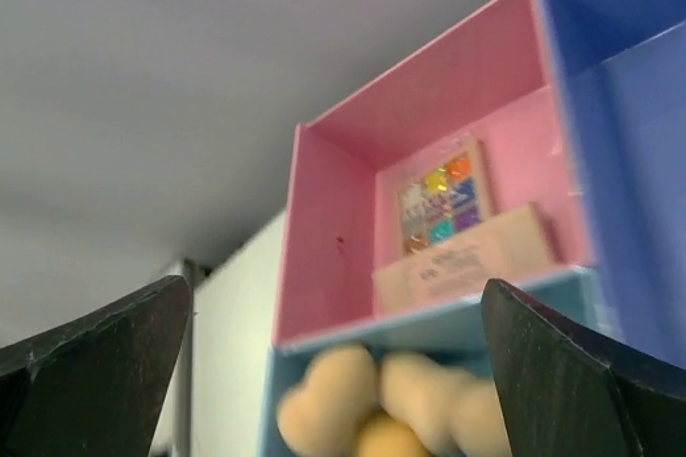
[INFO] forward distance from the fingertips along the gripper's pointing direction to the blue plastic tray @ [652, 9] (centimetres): 16
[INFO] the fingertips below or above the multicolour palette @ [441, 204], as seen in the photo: below
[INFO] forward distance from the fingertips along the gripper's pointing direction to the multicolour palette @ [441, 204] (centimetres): 13
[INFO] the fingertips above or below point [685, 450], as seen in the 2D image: above
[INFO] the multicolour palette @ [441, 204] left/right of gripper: right
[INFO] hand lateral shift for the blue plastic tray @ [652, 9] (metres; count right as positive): 0.15
